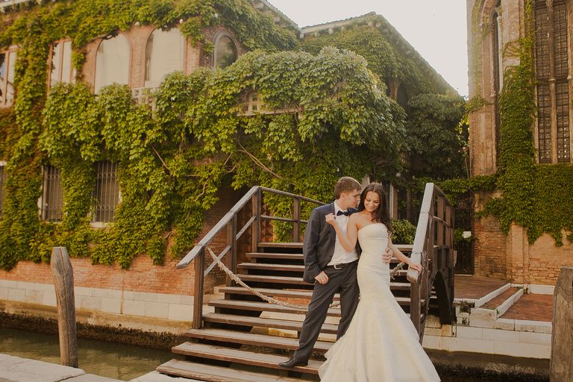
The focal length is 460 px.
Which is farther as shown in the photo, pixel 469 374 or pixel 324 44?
pixel 324 44

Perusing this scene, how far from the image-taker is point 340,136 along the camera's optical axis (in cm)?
1031

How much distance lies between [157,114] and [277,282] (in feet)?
22.8

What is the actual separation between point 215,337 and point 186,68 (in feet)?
28.6

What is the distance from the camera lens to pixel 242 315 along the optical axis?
6.07 meters

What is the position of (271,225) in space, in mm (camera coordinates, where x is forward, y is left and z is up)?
(11779, 402, -895)

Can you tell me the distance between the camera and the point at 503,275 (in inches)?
597

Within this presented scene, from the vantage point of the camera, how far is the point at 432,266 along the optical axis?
600 centimetres

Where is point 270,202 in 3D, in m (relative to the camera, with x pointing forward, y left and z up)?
(10.47, 0.37, -0.27)

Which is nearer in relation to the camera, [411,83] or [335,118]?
[335,118]

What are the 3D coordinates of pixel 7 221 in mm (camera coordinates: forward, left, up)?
(13167, 8300, -919)

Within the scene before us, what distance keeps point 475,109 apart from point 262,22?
27.4 ft

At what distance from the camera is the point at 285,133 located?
10.4 metres

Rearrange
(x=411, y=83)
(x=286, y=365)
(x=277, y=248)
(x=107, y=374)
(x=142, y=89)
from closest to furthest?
(x=286, y=365), (x=277, y=248), (x=107, y=374), (x=142, y=89), (x=411, y=83)

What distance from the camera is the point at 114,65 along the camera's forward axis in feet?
42.1

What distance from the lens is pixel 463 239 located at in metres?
16.4

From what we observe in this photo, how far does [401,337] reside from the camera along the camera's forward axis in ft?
11.9

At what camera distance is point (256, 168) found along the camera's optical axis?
1117cm

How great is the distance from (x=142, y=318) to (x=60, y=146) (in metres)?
5.19

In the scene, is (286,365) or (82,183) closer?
(286,365)

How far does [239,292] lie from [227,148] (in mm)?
5672

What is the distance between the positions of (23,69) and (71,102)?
288 centimetres

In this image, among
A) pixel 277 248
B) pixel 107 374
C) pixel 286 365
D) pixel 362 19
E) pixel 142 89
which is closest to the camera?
pixel 286 365
